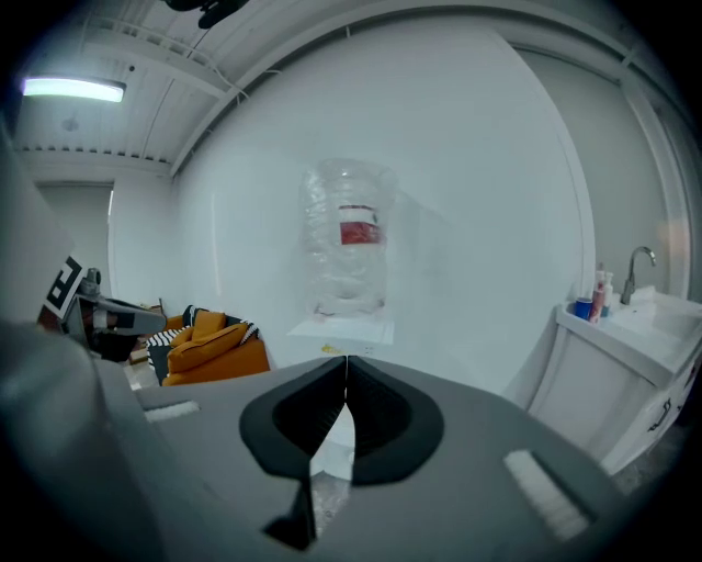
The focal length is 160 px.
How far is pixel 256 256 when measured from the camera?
3.295 ft

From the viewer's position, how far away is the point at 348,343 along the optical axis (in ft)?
1.315

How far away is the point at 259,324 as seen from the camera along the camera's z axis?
1.068 m

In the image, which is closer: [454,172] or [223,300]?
[454,172]

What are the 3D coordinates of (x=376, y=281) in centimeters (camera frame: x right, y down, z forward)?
(8.8, 2.0, 48.8)

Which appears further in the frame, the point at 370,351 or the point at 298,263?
the point at 298,263

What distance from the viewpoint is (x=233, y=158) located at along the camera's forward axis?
42.50 inches

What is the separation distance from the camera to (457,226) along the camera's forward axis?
0.549m

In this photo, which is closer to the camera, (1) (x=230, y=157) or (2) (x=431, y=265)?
(2) (x=431, y=265)

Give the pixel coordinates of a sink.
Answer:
(636,318)

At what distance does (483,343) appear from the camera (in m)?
0.540

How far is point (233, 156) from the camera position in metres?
1.081

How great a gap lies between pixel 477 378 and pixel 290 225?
1194 millimetres

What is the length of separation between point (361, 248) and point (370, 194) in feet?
0.525

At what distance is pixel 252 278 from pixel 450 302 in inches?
45.11

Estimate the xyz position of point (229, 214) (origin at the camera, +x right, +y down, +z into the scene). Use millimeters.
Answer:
(-936, -480, 1116)

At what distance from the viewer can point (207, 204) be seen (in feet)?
4.248

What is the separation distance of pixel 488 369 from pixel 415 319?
41.6 centimetres
